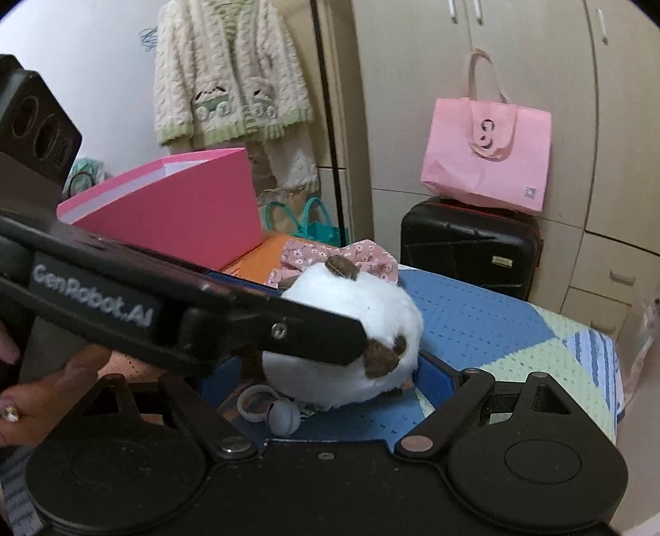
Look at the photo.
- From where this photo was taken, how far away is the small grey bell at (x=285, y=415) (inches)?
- 5.3 inches
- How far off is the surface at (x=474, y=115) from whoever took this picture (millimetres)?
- 605 millimetres
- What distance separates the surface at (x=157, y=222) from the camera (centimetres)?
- 21.9 centimetres
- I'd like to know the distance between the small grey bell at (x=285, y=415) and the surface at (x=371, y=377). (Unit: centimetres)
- 4.6 centimetres
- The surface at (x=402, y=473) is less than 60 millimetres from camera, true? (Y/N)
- Y
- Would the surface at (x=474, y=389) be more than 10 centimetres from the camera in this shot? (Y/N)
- N
